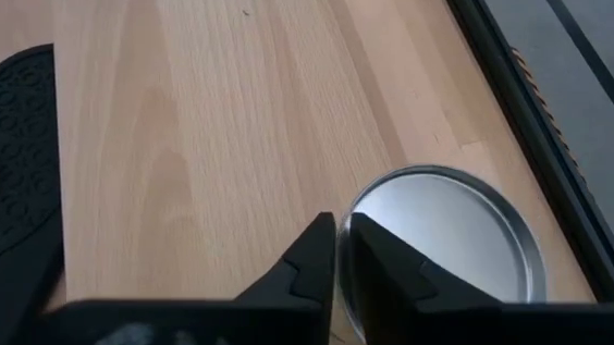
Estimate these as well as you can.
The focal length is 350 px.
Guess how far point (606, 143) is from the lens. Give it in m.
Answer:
1.35 m
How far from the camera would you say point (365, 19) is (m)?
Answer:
0.33 m
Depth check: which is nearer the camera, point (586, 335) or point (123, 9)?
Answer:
point (586, 335)
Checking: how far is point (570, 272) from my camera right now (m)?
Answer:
0.26 m
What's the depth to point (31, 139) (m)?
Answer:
0.25 m
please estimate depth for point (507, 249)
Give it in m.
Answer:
0.12 m
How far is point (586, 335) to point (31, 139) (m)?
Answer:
0.31 m
